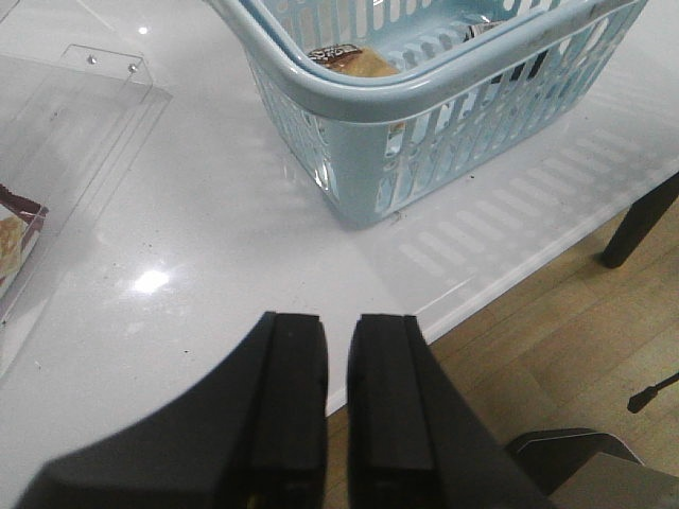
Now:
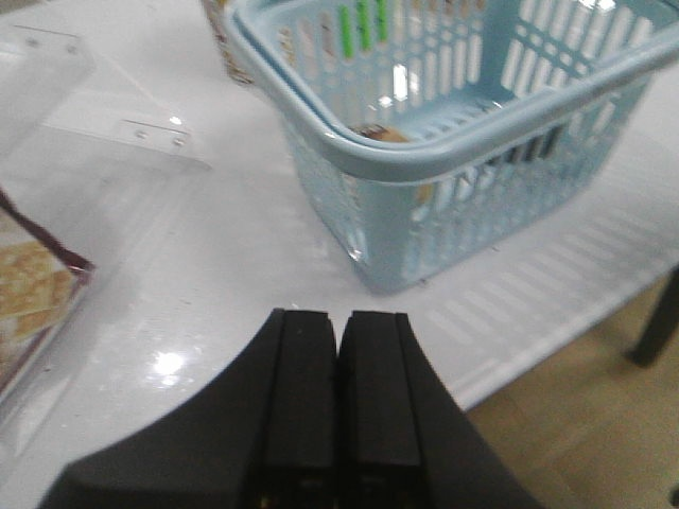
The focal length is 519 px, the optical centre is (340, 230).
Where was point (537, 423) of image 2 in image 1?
[507, 325]
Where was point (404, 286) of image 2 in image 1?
[378, 220]
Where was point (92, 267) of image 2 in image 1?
[45, 211]
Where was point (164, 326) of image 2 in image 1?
[130, 270]
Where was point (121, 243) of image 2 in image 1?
[74, 181]
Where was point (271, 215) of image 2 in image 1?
[235, 146]
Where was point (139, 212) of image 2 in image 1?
[91, 146]
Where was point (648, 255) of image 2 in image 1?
[628, 177]
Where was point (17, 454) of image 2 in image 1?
out of view
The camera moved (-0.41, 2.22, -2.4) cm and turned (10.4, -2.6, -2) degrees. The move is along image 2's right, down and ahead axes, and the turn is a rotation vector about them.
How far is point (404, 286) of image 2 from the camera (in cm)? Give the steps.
In image 1: (378, 220)
Lens distortion: small
Corrected for the turn = (378, 220) rotated by (-10.4, 2.6, 2) degrees = (401, 317)
Disparity in y = 317 - 286 = 31 px
Pixels from centre = 317 - 230 = 87 px
Depth = (focal length * move down - pixels from centre * move ahead) / disparity = (519 * 2.22 - 87 * (-2.4)) / 31 = (1152.18 - (-208.8)) / 31 = 1360.98 / 31 = 43.9 cm
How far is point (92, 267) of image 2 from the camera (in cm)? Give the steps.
In image 1: (45, 211)
Lens distortion: small
Corrected for the turn = (45, 211) rotated by (-10.4, 2.6, 2) degrees = (72, 295)
Disparity in y = 295 - 267 = 28 px
Pixels from centre = 295 - 230 = 65 px
Depth = (focal length * move down - pixels from centre * move ahead) / disparity = (519 * 2.22 - 65 * (-2.4)) / 28 = (1152.18 - (-156)) / 28 = 1308.18 / 28 = 46.7 cm
